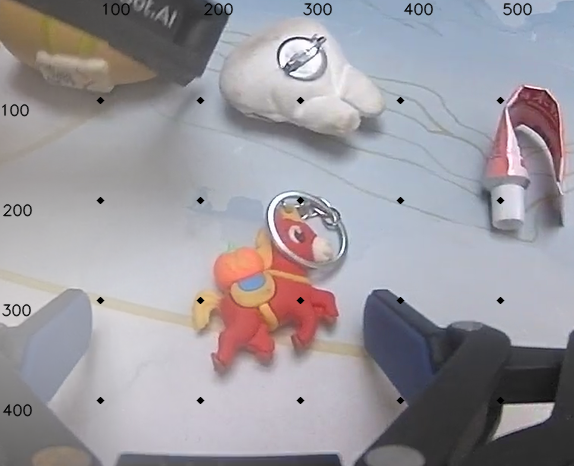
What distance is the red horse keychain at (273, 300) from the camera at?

16.5 centimeters

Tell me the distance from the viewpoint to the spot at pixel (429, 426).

6.9 centimeters

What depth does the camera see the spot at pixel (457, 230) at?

19.6 centimeters

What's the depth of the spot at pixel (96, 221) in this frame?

19.1 centimeters

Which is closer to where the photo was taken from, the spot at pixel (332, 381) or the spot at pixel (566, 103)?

The spot at pixel (332, 381)

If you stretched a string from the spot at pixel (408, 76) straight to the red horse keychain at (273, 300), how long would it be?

12.2 centimeters

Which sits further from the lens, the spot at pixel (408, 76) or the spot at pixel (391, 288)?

The spot at pixel (408, 76)

